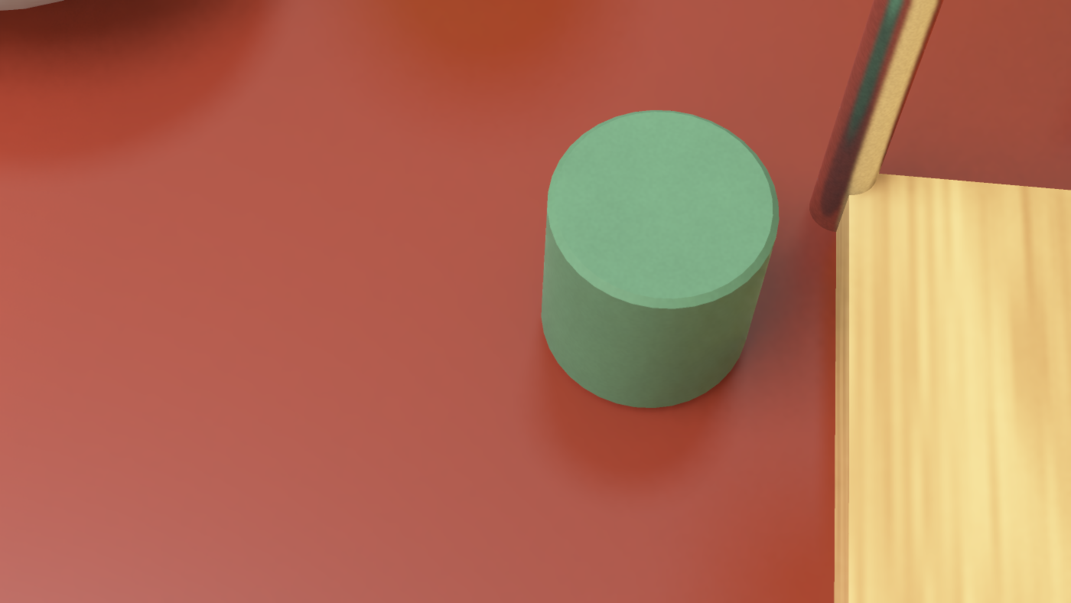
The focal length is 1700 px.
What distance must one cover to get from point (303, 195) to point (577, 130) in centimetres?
5.5

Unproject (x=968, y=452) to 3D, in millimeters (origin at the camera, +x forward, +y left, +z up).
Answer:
(291, -74, -26)

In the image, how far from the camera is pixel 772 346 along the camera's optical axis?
0.32 metres

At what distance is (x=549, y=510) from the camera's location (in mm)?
299

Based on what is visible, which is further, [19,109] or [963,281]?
[19,109]

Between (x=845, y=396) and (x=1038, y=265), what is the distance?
4.4 centimetres

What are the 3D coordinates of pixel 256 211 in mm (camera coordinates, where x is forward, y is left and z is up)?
(326, 53, 17)

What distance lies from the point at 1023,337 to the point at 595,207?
0.270 ft

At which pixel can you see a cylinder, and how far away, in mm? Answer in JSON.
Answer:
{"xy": [655, 255], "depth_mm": 277}

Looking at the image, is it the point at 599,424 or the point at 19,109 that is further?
the point at 19,109

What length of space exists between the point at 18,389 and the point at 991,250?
17.8cm

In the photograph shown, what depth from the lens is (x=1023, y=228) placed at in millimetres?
312

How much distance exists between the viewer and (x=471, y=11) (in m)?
0.35

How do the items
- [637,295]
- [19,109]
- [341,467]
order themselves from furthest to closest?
[19,109] → [341,467] → [637,295]

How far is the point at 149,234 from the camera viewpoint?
0.32 meters

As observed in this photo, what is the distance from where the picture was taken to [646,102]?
34.0cm

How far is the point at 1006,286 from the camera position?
0.31 m

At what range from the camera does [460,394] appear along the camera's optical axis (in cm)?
30.9
